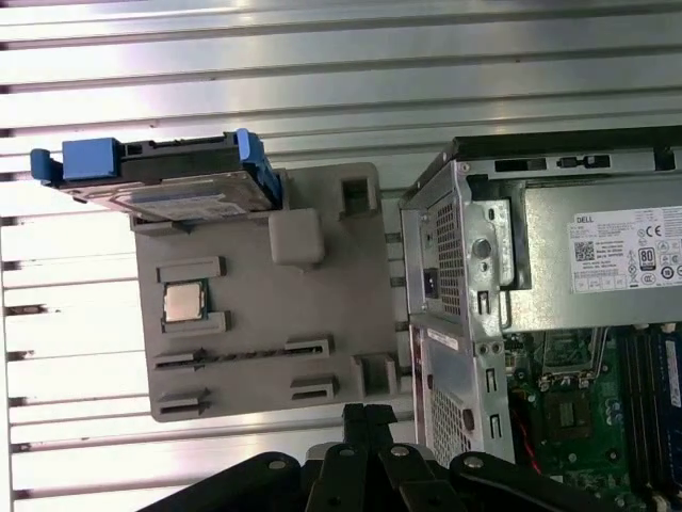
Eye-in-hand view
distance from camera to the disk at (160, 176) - 22.3 cm.
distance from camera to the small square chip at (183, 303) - 35.6 cm.
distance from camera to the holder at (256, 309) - 36.6 cm.
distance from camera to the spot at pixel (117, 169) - 22.1 cm.
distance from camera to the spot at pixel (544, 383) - 35.9 cm.
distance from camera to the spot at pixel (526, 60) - 38.8 cm.
